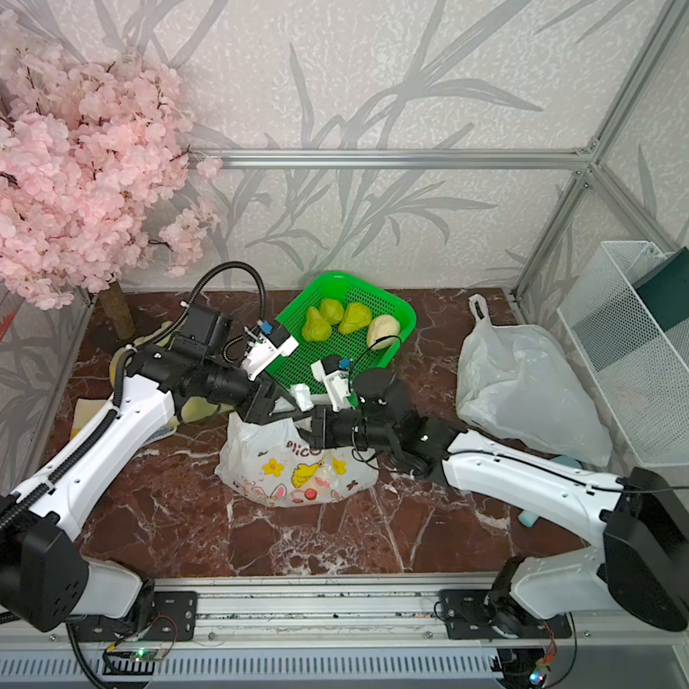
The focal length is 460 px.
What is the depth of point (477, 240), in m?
1.158
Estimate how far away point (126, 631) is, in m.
0.681
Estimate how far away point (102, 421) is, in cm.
49.2
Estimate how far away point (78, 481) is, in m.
0.443
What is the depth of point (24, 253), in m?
0.716
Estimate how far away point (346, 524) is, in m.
0.847
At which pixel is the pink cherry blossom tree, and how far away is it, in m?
(64, 175), 0.732 m
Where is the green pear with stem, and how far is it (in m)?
(315, 329), 1.071 m
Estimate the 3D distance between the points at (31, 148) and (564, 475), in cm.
75.6
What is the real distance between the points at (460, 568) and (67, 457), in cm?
69.6
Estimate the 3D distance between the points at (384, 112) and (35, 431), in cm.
101.7
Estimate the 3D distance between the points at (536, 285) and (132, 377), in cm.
109.7
